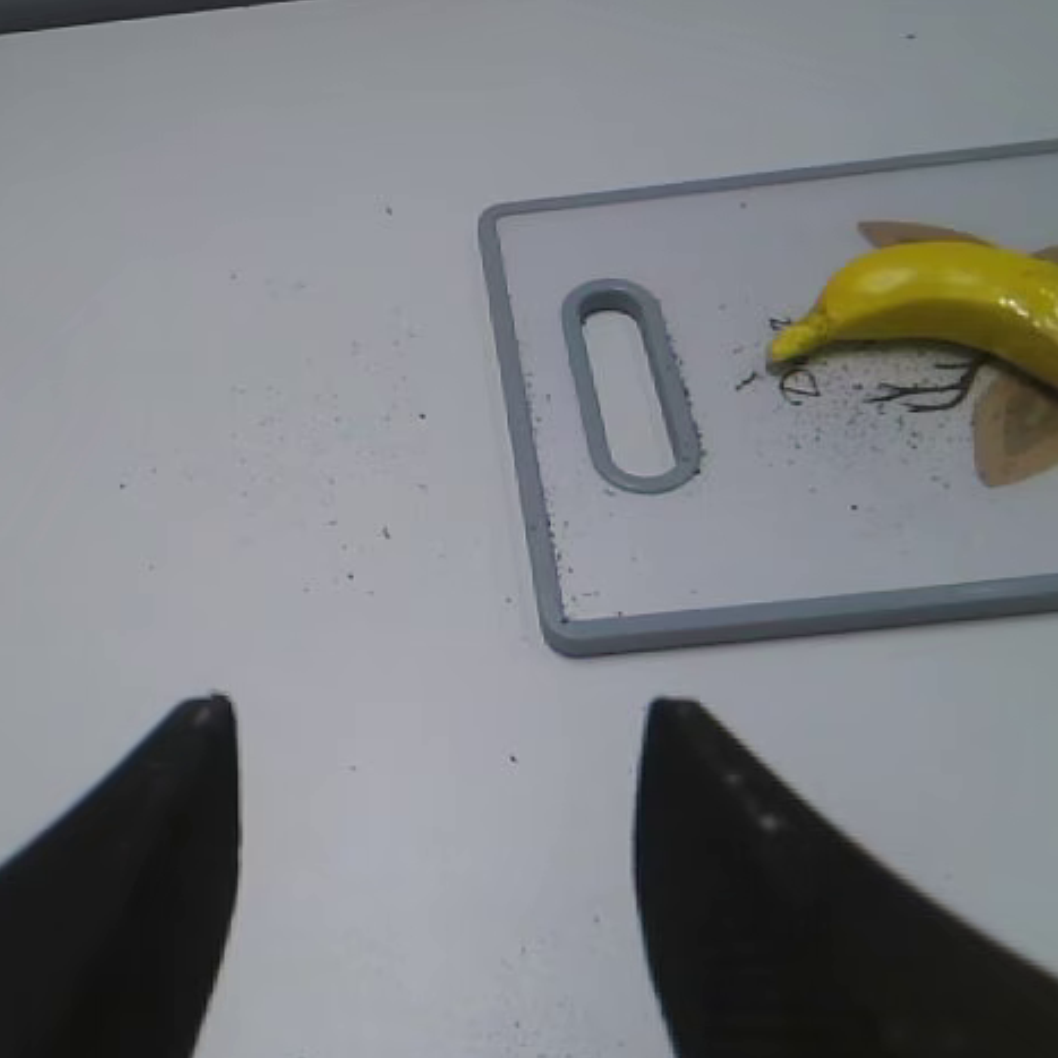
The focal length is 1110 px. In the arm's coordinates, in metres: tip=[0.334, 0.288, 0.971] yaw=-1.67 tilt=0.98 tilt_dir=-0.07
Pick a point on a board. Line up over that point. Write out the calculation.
Board: pixel (751, 544)
Spot straight below the gripper: below the picture
Error right in the picture ≈ 0.102 m
Error up in the picture ≈ 0.163 m
Picture right, in the arm's axes = (cos(yaw), sin(yaw)) = (cos(-1.67), sin(-1.67)) = (-0.099, -0.995)
Picture up, in the arm's axes = (-sin(yaw), cos(yaw)) = (0.995, -0.099)
Move = error right · picture right + error up · picture up = 0.102 · (-0.099, -0.995) + 0.163 · (0.995, -0.099) = (0.152, -0.118) m
Target = tip + move = (0.334, 0.288) + (0.152, -0.118) = (0.486, 0.170) m
Length of the move = √(0.152² + (-0.118)²) = 0.192 m
Lined up to begin with (within 0.02 m)? 0.192 ≥ 0.02, so no
